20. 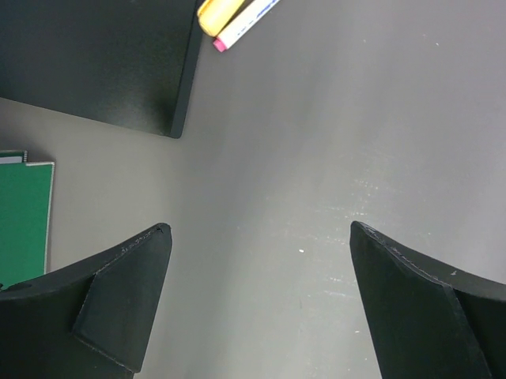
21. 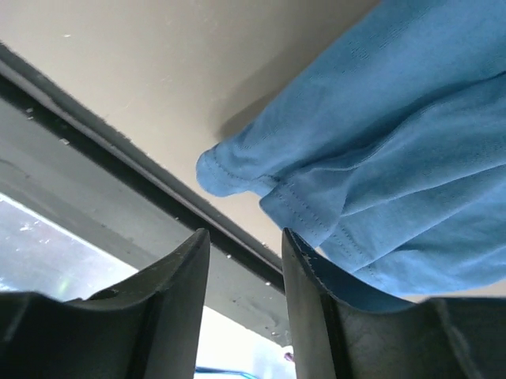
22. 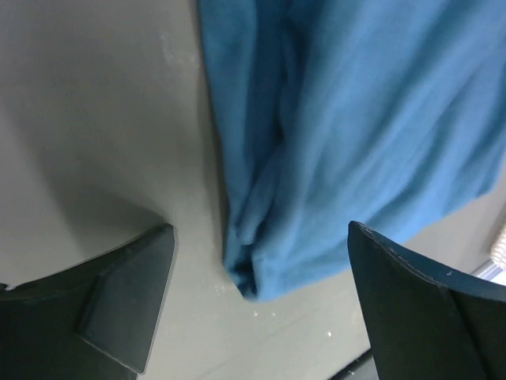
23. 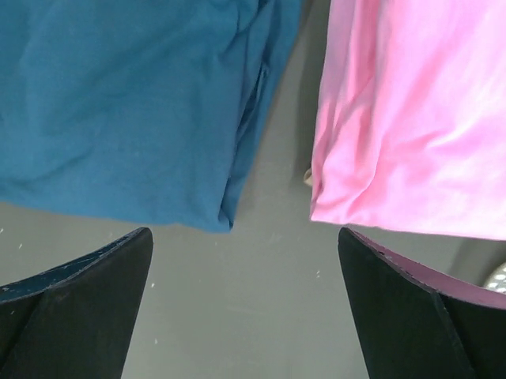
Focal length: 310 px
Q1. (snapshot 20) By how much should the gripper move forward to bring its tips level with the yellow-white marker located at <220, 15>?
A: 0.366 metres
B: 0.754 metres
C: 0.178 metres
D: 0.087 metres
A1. C

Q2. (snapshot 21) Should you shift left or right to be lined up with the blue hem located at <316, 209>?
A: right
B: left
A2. A

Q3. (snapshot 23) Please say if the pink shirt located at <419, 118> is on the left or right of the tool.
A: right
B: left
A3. A

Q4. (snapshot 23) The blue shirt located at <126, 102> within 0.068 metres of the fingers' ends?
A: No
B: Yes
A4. A

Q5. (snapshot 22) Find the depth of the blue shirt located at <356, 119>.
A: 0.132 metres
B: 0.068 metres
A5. A

